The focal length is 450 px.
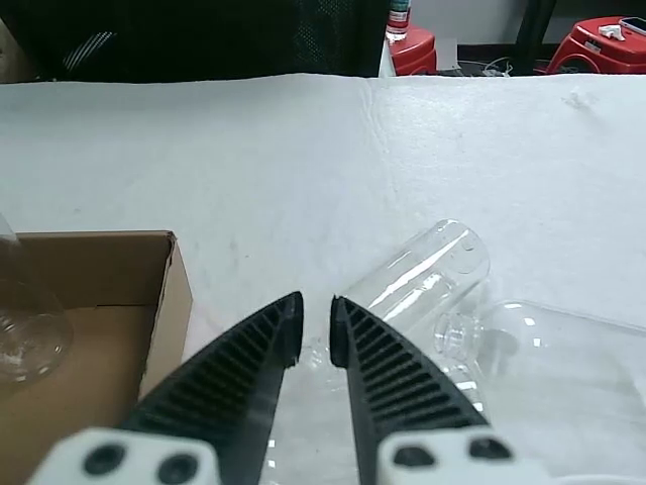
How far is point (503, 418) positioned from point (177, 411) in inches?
6.60

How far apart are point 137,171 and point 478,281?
0.24m

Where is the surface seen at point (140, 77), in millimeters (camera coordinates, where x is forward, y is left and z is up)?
(539, 226, 195)

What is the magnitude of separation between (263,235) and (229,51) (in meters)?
0.32

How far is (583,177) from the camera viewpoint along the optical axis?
1.080 ft

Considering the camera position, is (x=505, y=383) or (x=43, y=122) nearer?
(x=505, y=383)

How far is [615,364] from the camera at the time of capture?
0.747ft

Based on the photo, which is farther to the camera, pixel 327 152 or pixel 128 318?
pixel 327 152

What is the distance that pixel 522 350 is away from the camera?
232mm

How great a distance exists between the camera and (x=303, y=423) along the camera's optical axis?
0.684 feet

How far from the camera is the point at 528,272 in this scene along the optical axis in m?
0.27

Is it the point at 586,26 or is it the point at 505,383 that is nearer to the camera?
the point at 505,383

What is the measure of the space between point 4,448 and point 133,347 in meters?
0.07

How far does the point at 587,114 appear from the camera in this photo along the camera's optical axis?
38.9 centimetres

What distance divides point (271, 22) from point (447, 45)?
1.50 m

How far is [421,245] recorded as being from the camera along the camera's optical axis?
27.9cm

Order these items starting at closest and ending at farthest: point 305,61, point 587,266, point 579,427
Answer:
point 579,427 → point 587,266 → point 305,61

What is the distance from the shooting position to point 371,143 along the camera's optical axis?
0.35m

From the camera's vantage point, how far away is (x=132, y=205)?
0.970 feet

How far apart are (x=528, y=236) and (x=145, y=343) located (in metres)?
0.23

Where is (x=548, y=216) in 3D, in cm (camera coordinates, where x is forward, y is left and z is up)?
(30.0, -14.2, 1.7)

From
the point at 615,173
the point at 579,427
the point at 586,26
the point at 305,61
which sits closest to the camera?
the point at 579,427

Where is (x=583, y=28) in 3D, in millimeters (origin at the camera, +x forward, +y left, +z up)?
(1342, -740, 631)
